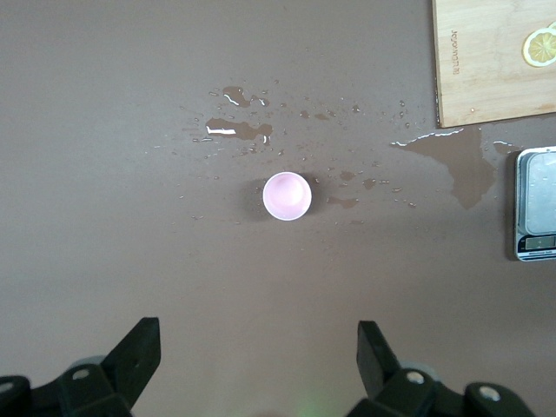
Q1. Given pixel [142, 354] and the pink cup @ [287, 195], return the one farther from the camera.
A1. the pink cup @ [287, 195]

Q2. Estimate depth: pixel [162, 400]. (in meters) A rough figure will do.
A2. about 0.69 meters

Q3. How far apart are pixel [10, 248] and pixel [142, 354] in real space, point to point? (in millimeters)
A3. about 683 millimeters

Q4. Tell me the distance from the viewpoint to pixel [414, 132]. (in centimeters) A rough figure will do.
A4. about 59 centimeters

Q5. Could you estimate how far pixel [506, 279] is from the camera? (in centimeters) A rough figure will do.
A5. about 64 centimeters

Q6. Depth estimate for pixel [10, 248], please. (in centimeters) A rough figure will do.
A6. about 64 centimeters

